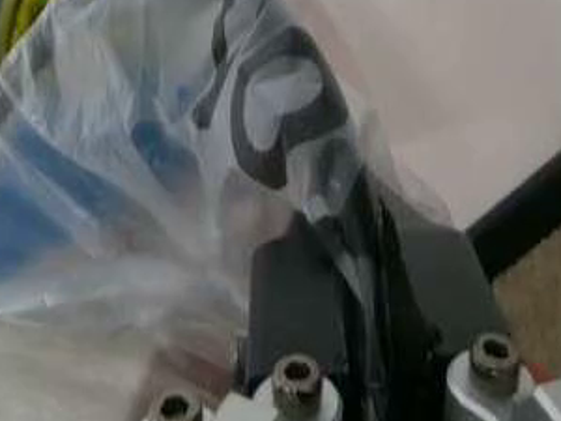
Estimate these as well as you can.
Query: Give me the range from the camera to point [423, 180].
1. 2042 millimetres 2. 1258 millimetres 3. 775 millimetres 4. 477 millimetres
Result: 4
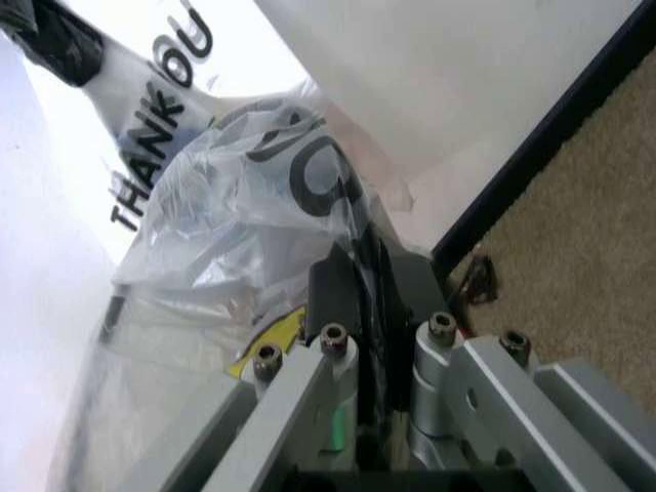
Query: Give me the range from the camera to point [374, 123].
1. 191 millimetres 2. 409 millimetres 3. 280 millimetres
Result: 2
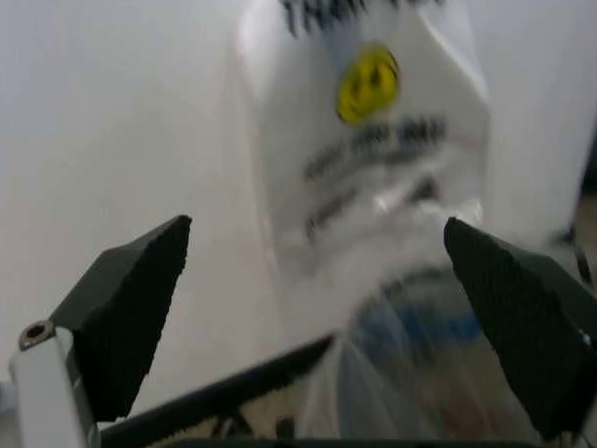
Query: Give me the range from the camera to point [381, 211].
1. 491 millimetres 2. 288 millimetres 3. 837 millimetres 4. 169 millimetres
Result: 1
